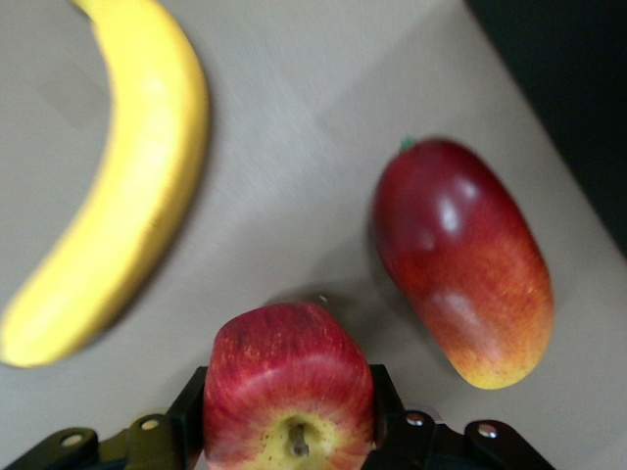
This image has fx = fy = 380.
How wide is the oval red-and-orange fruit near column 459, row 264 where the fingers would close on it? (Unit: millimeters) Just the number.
59
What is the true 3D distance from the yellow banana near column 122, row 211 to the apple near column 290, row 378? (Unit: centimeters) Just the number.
10.0
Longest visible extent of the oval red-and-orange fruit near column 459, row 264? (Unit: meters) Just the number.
0.111
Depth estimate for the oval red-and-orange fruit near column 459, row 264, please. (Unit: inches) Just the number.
6.0
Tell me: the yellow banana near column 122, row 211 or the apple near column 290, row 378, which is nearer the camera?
apple
